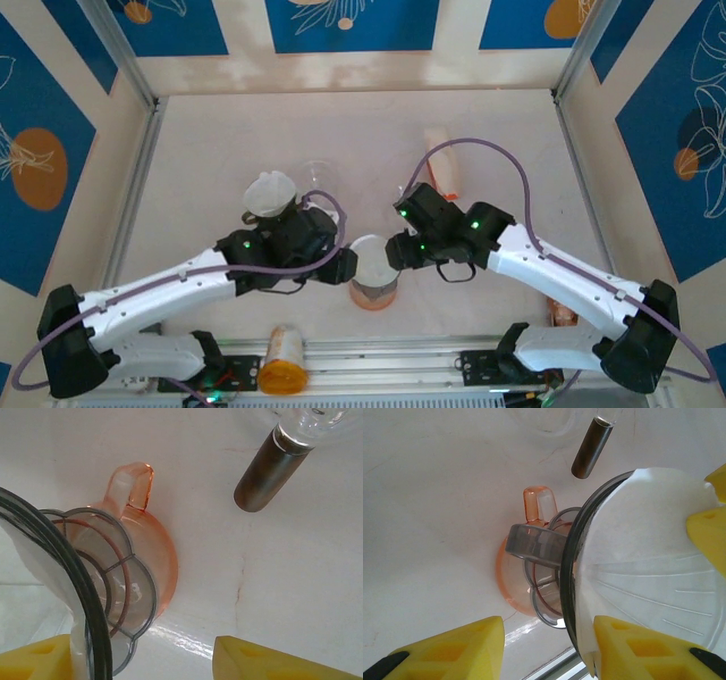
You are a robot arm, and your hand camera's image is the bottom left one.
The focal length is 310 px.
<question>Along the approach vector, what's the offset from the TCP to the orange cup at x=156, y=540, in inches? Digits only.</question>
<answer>5.8</answer>
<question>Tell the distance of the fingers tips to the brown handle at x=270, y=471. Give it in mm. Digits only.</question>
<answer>113</answer>
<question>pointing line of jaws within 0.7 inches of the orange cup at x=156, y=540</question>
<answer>nope</answer>
